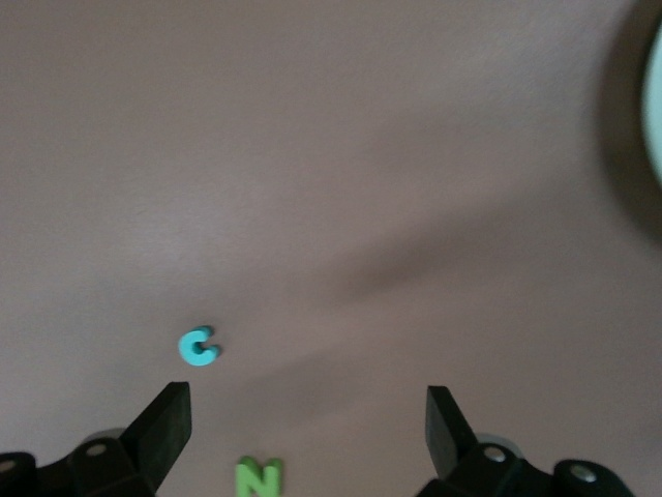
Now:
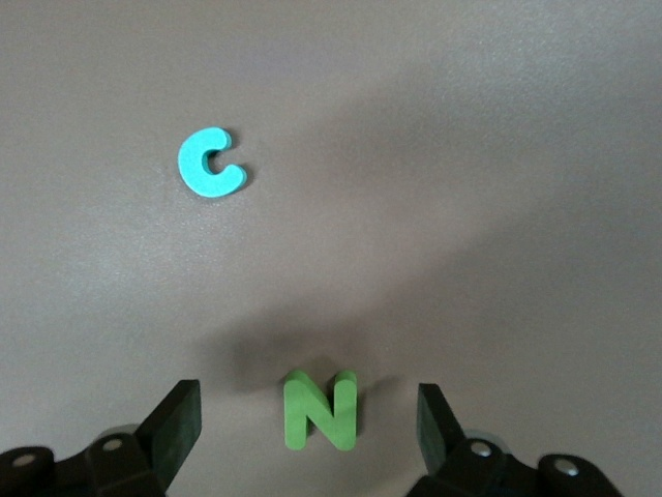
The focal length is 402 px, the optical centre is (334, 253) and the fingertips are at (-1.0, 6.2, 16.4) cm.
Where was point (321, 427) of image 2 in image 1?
[256, 491]
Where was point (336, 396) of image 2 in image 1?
[265, 475]
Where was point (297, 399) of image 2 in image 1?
[242, 475]
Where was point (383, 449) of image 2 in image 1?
out of view
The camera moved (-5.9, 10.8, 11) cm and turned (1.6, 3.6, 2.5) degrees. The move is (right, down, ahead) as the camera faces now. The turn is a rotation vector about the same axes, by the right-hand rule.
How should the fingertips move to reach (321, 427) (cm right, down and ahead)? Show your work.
Same point in image 1: (256, 491)
Lens distortion: small
With the camera's turn undone = (256, 491) rotated by (-1.6, -3.6, -2.5) degrees = (239, 514)
Parallax in y = 514 - 427 = 87 px
Pixels from centre = 514 - 253 = 261 px
Depth = (focal length * move down - pixels from centre * move ahead) / parallax = (402 * 10.8 - 261 * 11) / 87 = (4341.6 - 2871) / 87 = 1470.6 / 87 = 16.9 cm
Right of the camera = (x - centre x) * depth / focal length = (321 - 334) * 16.9 / 402 = -0.5 cm
Down from the camera = (y - centre y) * depth / focal length = (427 - 253) * 16.9 / 402 = 7.3 cm
Offset = (right, down, depth) - fingertips = (-0.5, 7.3, 16.9) - (-1.0, 6.2, 16.4) = (0.5, 1.1, 0.5) cm
Between the fingers? maybe
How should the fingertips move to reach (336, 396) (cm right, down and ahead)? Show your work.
Same point in image 1: (265, 475)
Lens distortion: small
With the camera's turn undone = (265, 475) rotated by (-1.6, -3.6, -2.5) degrees = (248, 496)
Parallax in y = 496 - 396 = 100 px
Pixels from centre = 496 - 253 = 243 px
Depth = (focal length * move down - pixels from centre * move ahead) / parallax = (402 * 10.8 - 243 * 11) / 100 = (4341.6 - 2673) / 100 = 1668.6 / 100 = 16.7 cm
Right of the camera = (x - centre x) * depth / focal length = (336 - 334) * 16.7 / 402 = 0.1 cm
Down from the camera = (y - centre y) * depth / focal length = (396 - 253) * 16.7 / 402 = 5.9 cm
Offset = (right, down, depth) - fingertips = (0.1, 5.9, 16.7) - (-1.0, 6.2, 16.4) = (1.1, -0.3, 0.3) cm
Between the fingers? yes
